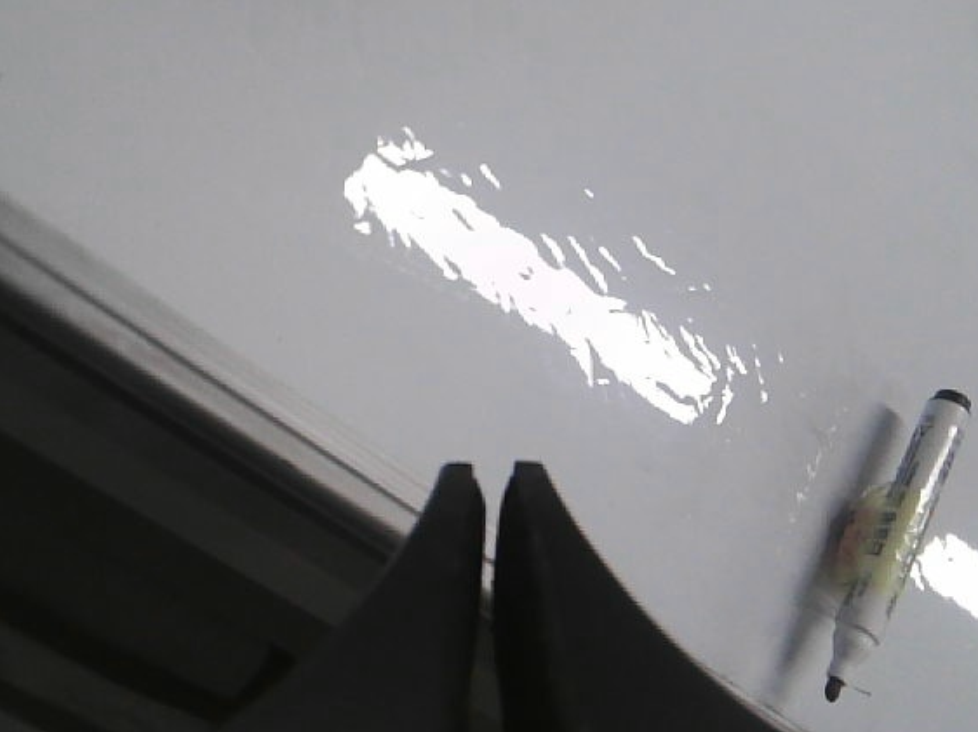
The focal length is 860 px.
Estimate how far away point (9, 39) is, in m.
0.24
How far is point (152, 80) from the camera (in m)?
0.25
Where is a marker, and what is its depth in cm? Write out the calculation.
Position in the image: (891, 543)
Opposite edges: (830, 701), (952, 392)
Apparent span = sqrt((952 - 830)^2 + (701 - 392)^2) = 332 px
Real span ≈ 13.0 cm
Depth = focal length * real span / apparent span = 860 * 13.0 / 332 = 33.7 cm
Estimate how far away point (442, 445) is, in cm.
27.3
